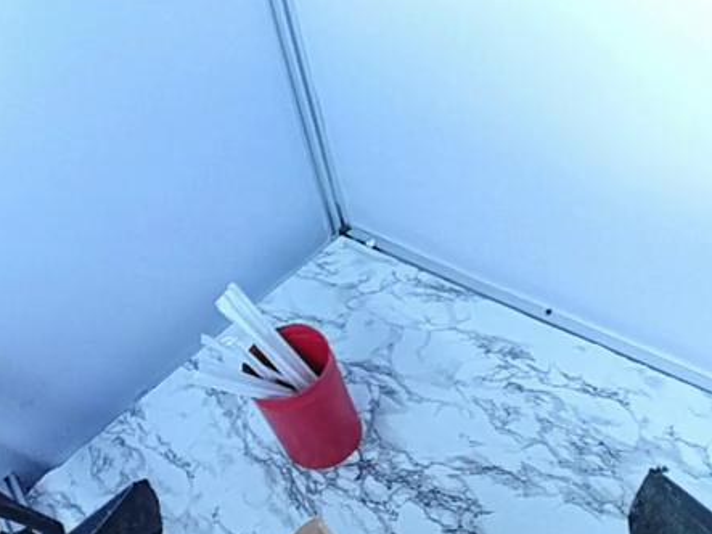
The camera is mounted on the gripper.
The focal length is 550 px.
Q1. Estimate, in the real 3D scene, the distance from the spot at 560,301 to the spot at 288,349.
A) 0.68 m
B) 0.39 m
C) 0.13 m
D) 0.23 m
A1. B

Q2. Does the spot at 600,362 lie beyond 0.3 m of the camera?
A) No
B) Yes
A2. B

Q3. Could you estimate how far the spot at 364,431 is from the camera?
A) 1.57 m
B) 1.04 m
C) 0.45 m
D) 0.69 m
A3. D

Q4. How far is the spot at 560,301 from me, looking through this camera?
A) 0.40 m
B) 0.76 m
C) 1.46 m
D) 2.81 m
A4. B

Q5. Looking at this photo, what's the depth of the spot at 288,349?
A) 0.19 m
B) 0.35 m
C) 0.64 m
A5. C

